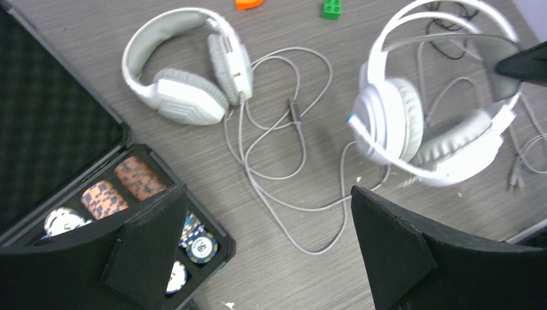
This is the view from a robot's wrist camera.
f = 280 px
Would an arrow drawn from the gripper pointing away from the white headset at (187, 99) aim to the right or left?
A. left B. right
Answer: B
After a pan to centre the white headset that goes twice as far as needed, on which side of centre does the white headset end up, left or right?
A. left B. right
Answer: B
